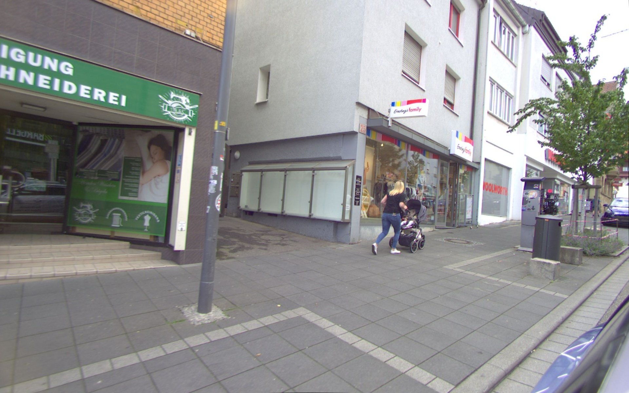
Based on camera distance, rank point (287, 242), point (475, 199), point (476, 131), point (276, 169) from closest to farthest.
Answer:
point (287, 242) → point (276, 169) → point (475, 199) → point (476, 131)

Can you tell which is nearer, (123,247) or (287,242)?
(123,247)

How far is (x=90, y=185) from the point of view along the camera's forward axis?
6.52m

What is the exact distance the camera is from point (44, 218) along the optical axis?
22.8ft

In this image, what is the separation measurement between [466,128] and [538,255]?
810cm

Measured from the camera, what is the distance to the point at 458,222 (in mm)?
13644

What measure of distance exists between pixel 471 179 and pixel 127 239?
1328cm

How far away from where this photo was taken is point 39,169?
919cm

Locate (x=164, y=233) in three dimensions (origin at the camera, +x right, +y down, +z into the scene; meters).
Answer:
(-2.71, 0.74, 6.03)

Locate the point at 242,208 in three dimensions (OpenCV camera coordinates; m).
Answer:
(-2.30, 0.51, 11.06)

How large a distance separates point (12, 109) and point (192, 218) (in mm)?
3668

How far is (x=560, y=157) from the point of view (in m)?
11.1

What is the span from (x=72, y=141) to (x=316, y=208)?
572 cm

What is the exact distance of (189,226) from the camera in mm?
5609

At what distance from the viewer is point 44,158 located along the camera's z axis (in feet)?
31.2

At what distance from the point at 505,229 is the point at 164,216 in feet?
40.2

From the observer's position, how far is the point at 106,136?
6321mm

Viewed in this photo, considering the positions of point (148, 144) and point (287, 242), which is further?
point (287, 242)

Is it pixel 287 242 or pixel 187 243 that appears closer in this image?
pixel 187 243

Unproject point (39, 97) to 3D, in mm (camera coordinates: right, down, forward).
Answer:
(-3731, -1262, 4473)

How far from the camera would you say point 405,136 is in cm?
969

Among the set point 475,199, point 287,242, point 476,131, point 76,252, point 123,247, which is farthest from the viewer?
point 476,131

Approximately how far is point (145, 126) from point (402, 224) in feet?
18.6
